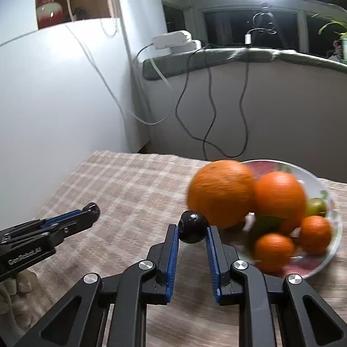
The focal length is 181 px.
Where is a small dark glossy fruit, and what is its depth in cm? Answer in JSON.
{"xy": [192, 227], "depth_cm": 12.2}
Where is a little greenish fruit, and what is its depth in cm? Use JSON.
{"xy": [316, 206], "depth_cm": 16.1}
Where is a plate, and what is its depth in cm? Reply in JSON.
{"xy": [337, 235], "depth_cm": 14.1}
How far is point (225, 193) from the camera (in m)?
0.146
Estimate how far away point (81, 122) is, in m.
0.406
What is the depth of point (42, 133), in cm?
30.3
